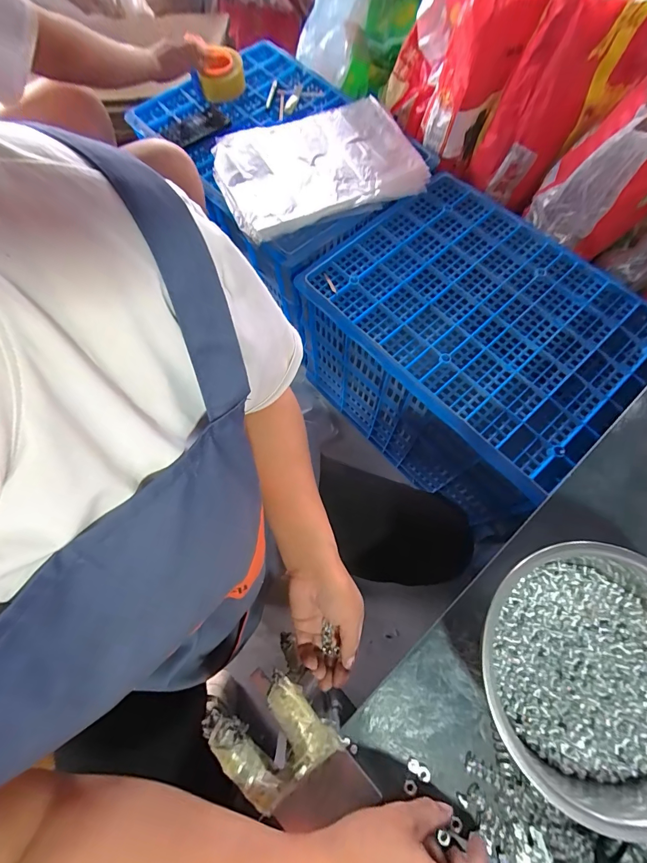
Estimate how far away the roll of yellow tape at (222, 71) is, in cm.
93.8
